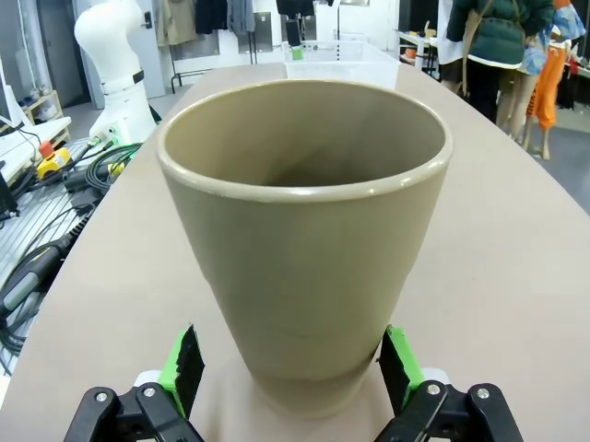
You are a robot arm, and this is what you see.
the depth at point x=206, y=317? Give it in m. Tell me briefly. From the lens, point x=206, y=317 is about 0.229 meters away.
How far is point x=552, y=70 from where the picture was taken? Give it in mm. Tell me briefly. Looking through the camera, point x=552, y=70 is about 1715 millimeters away.
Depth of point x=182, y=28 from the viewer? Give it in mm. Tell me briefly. Looking through the camera, point x=182, y=28 is about 3087 millimeters away.
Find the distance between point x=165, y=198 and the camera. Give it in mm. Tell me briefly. Measured from the camera, point x=165, y=198 is 349 millimeters away.
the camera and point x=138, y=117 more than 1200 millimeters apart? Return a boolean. false
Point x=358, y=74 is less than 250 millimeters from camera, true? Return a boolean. false
